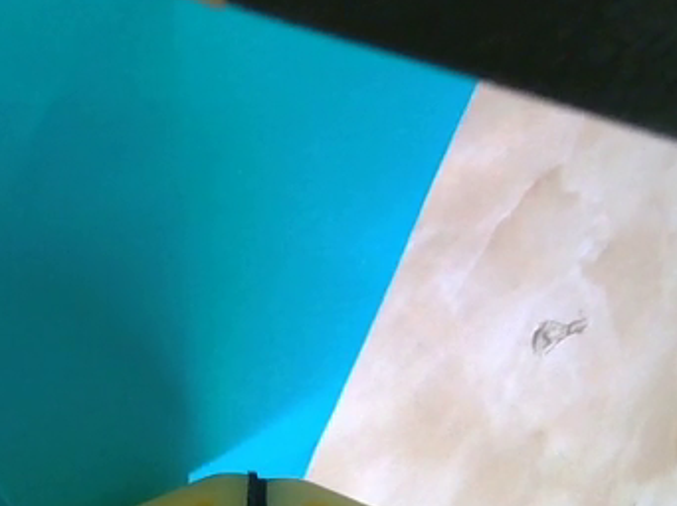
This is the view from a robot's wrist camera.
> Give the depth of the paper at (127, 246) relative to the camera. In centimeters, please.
About 8.7 centimeters
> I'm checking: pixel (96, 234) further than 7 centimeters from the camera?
Yep
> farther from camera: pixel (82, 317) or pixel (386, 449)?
Pixel (386, 449)
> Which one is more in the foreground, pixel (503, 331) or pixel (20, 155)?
Pixel (20, 155)
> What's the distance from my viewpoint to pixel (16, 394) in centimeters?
About 8.4 centimeters
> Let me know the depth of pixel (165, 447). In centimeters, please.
About 9.8 centimeters
